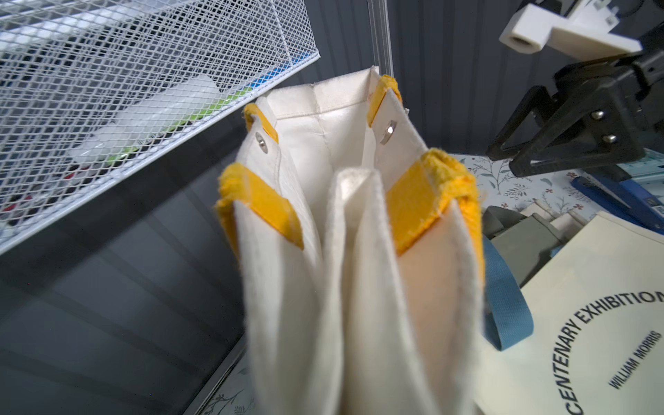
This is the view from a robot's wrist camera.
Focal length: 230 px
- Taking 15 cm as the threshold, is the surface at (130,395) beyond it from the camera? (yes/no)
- yes
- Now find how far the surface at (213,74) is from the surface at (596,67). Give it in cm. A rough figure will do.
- roughly 33 cm
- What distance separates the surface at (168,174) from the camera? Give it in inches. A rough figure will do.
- roughly 12 in
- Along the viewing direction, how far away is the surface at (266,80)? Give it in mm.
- roughly 259 mm
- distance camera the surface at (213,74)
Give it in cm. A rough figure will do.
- roughly 23 cm
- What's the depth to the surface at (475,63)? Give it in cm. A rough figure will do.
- roughly 55 cm
